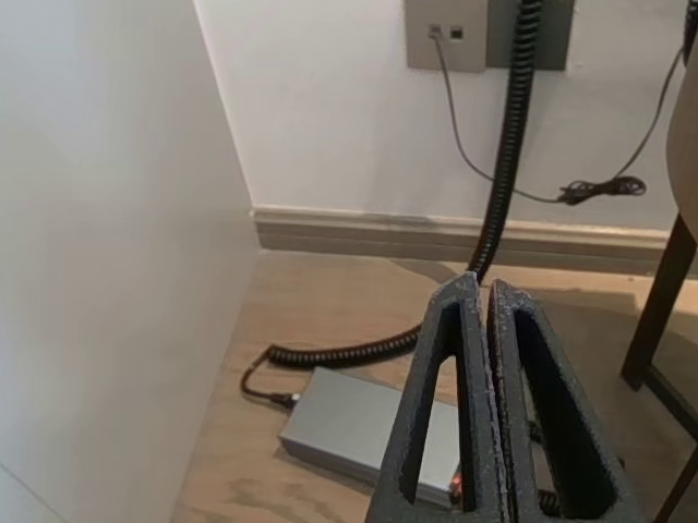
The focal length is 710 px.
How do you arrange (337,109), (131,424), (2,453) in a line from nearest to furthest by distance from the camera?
(2,453), (131,424), (337,109)

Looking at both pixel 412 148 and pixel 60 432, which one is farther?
pixel 412 148

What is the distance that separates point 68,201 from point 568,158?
56.0 cm

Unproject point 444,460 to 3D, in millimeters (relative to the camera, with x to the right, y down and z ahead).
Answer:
(103, 212, 729)

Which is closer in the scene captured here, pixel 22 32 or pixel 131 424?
pixel 22 32

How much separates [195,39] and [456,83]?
29.0 cm

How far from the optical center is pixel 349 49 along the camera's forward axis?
800 millimetres

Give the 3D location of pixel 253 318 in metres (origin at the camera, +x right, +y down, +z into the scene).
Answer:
(-0.128, 0.080, 0.987)

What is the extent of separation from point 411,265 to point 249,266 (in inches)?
9.04

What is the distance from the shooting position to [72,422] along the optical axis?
61.9 cm

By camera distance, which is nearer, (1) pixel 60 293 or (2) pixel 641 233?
(1) pixel 60 293

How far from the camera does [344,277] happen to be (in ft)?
3.343

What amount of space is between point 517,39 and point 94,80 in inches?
15.32

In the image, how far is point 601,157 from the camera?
0.841m

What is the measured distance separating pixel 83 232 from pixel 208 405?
13.90 inches

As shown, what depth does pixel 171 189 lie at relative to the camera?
2.538ft

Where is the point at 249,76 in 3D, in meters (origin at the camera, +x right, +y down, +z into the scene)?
(-0.112, -0.213, 0.856)

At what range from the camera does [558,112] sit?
80.8cm

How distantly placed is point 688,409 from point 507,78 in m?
0.428

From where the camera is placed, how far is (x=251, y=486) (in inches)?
32.39

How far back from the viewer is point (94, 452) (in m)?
0.654

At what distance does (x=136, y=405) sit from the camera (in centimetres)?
72.5

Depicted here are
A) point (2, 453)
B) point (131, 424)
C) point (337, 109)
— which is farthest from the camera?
point (337, 109)
